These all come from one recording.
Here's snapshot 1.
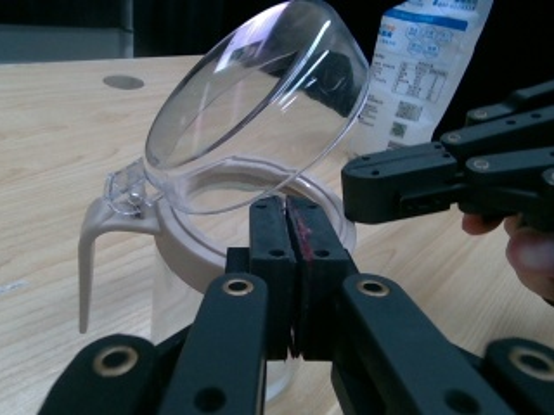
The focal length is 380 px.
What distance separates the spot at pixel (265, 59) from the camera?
10.0 centimeters
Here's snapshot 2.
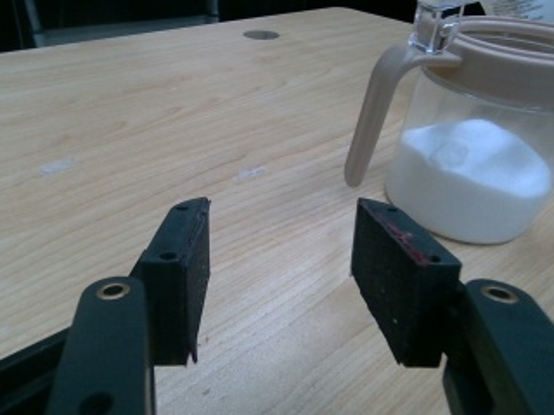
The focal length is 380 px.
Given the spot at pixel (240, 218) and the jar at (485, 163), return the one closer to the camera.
The jar at (485, 163)
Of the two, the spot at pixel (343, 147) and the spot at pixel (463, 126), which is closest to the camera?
The spot at pixel (463, 126)
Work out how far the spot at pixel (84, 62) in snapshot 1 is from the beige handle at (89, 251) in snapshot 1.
44.7 centimeters
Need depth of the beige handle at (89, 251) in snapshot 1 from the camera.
13.5 centimeters
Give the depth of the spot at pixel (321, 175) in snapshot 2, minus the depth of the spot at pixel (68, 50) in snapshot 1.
-124.1 centimeters
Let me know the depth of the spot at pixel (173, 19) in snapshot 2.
162.6 centimeters
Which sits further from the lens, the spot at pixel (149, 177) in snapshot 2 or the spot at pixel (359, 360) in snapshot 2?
The spot at pixel (149, 177) in snapshot 2
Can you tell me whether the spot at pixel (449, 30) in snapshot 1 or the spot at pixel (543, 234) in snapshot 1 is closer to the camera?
The spot at pixel (543, 234) in snapshot 1
